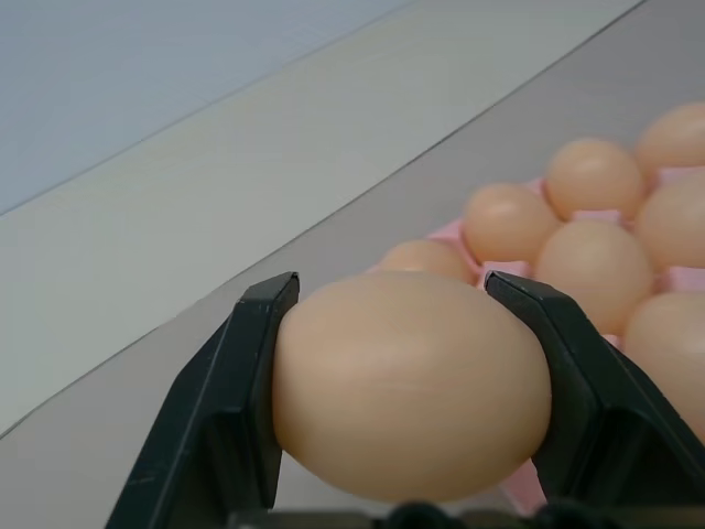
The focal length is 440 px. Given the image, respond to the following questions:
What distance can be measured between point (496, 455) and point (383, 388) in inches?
0.78

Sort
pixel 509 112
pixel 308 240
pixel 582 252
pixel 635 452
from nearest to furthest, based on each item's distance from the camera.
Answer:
pixel 635 452 → pixel 582 252 → pixel 308 240 → pixel 509 112

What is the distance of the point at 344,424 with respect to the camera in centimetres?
6.4

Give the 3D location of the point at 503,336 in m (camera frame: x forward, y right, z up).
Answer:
(0.070, 0.025, -0.011)

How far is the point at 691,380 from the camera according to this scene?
109mm

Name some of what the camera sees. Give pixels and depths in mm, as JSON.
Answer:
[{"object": "egg", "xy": [410, 386], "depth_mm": 64}]

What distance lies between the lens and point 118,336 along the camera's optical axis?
0.256 meters

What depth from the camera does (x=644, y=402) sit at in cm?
6.2

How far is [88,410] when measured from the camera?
0.218 metres

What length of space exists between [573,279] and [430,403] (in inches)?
4.12

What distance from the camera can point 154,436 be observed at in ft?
0.196

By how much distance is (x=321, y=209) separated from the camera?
303 millimetres

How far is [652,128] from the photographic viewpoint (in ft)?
0.654

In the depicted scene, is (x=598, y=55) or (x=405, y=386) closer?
(x=405, y=386)

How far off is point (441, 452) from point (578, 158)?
0.570 ft

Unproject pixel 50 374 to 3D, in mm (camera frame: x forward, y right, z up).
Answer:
(248, -175, -62)

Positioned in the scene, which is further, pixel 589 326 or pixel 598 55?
pixel 598 55

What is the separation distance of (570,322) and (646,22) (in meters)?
0.460
